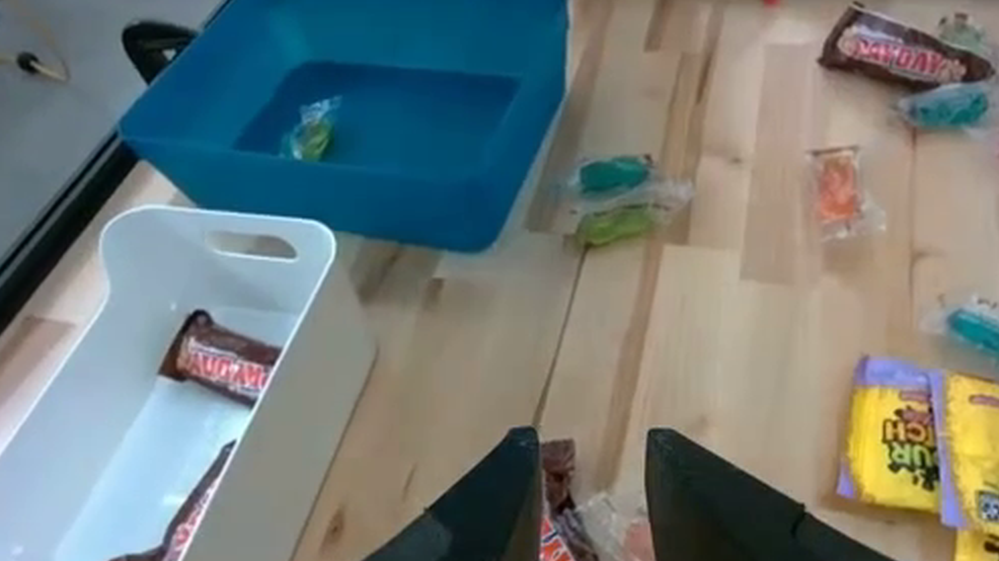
**How far ahead of the fingertips, along the approach axis, is the white bin at pixel (75, 499)?
[A] 0.095m
[B] 0.188m**
B

**Gripper vs the white bin at pixel (75, 499) in the camera picture: move up or move down to point straight at it?
[A] up
[B] down**
B

**In this wrist-cam shot, is the white bin at pixel (75, 499) on the left or the right side of the fingers?
[A] right
[B] left**
B

**Is the dark brown-red candy bar at pixel (878, 49) less than 0.6m from where the fingers end?
[A] Yes
[B] No**
A

